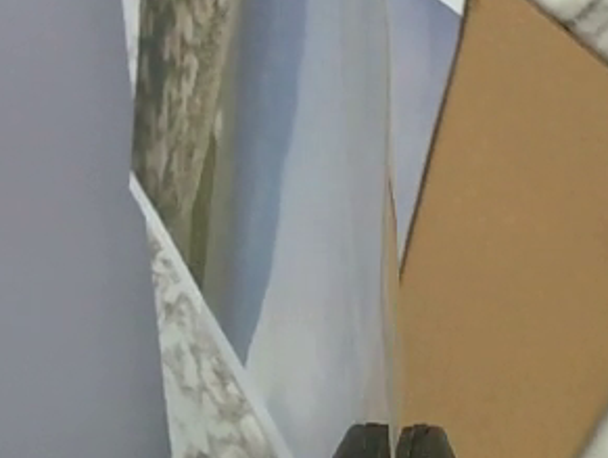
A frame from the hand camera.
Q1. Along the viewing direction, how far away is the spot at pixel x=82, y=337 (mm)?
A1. 752

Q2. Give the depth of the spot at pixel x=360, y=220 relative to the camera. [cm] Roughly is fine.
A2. 38

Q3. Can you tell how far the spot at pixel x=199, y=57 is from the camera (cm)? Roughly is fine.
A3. 54

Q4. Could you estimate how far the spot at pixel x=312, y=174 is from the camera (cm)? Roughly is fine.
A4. 42

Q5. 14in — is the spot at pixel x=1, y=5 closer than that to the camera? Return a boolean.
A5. false

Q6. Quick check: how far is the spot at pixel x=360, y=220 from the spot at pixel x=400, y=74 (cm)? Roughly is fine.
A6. 8

